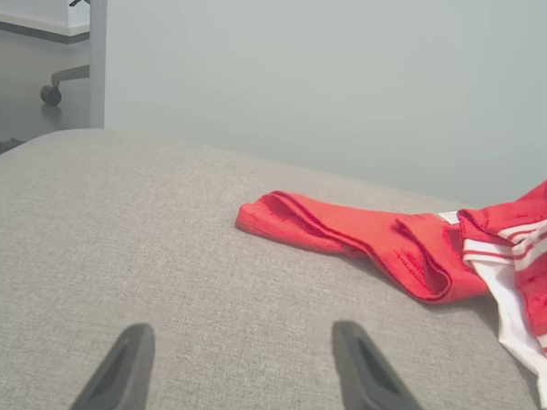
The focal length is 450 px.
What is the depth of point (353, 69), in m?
0.69
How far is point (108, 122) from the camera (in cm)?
82.2
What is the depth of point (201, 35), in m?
0.70
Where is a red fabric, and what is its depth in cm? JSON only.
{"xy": [410, 243], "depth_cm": 32.4}
